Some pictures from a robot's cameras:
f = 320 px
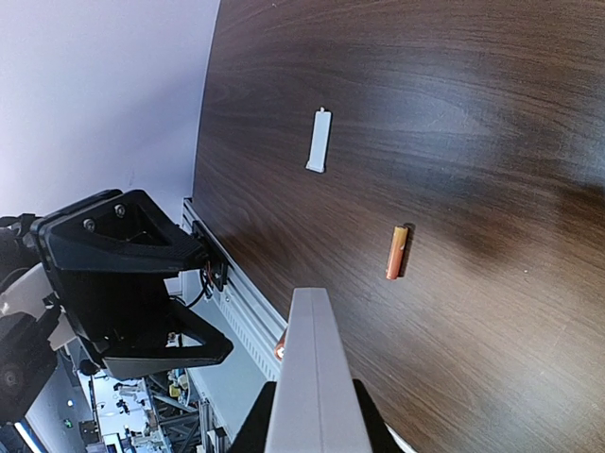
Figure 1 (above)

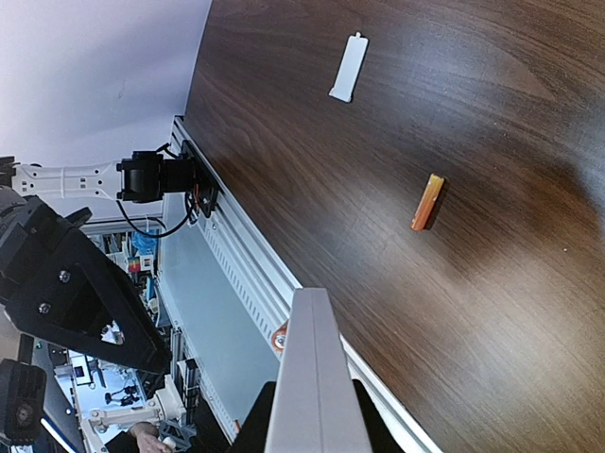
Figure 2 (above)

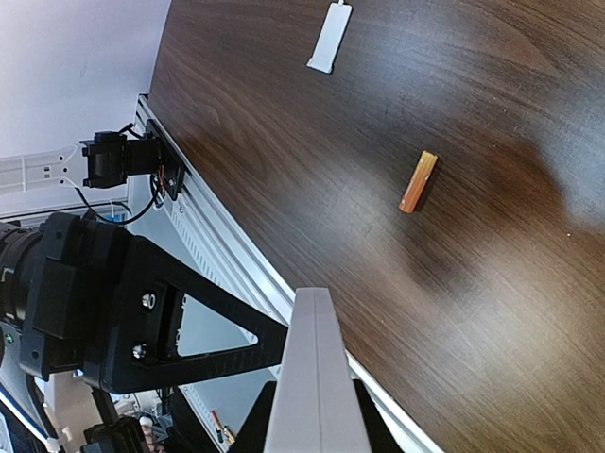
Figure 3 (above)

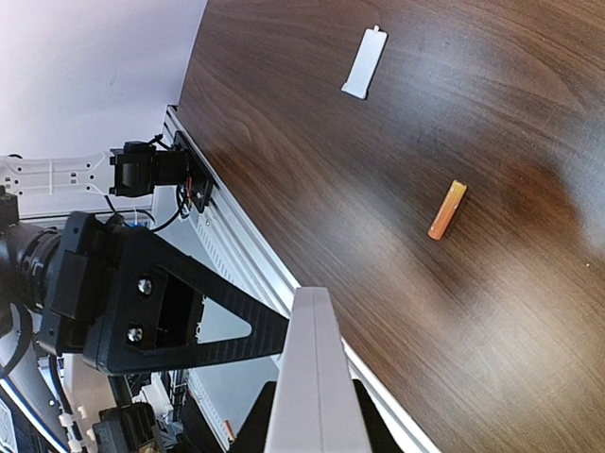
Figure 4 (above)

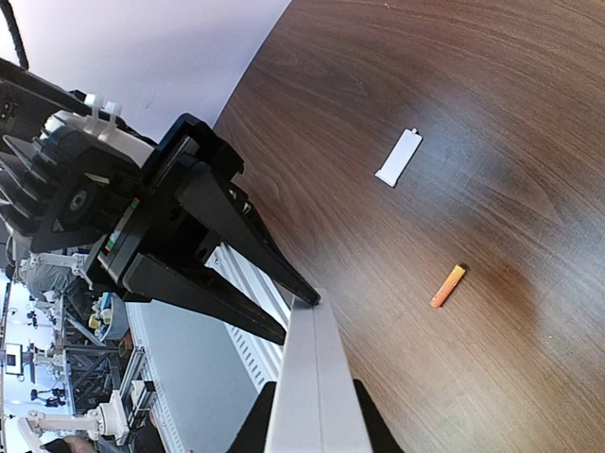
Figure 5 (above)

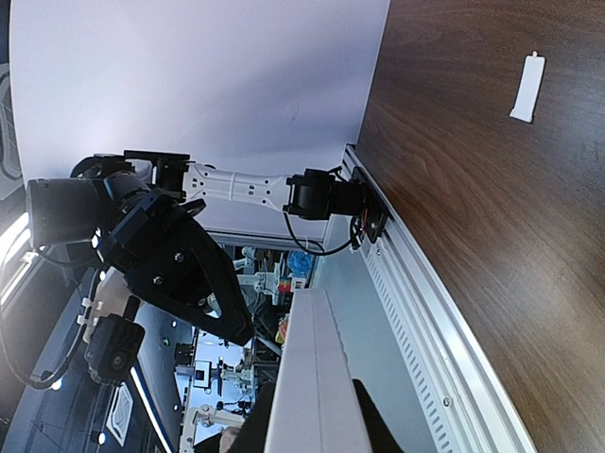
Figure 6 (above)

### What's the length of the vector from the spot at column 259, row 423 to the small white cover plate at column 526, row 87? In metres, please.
0.311 metres.

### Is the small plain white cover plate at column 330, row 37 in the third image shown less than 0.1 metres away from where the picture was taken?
Nope.

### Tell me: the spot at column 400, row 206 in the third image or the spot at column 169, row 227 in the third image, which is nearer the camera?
The spot at column 400, row 206 in the third image.

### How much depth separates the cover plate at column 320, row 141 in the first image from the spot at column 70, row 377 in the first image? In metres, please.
2.788 metres.

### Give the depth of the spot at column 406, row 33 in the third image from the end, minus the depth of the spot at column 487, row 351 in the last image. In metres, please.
-0.033 metres.

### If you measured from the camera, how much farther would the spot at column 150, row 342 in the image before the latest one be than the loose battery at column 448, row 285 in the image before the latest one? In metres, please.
0.447 metres.

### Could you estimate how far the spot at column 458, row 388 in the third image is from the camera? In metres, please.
0.201 metres.

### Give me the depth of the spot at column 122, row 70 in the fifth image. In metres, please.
0.519 metres.

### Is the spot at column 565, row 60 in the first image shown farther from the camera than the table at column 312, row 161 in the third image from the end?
Nope.

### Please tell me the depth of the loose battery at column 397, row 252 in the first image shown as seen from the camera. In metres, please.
0.242 metres.

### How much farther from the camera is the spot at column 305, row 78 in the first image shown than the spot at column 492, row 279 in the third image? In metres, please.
0.157 metres.

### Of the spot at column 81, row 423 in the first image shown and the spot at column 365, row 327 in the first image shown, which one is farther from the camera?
The spot at column 81, row 423 in the first image shown.

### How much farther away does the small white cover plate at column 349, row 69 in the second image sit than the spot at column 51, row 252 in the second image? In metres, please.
0.139 metres.

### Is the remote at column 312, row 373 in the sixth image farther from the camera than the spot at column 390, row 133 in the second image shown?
Nope.

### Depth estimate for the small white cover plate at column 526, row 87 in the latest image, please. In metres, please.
0.222 metres.

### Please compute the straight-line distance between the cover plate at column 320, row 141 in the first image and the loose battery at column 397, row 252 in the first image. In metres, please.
0.144 metres.

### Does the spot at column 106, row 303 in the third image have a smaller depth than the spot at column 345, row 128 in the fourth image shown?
Yep.

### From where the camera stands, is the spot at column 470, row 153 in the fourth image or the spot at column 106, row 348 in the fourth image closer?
The spot at column 106, row 348 in the fourth image.

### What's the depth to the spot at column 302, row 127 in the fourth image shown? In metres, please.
0.319 metres.

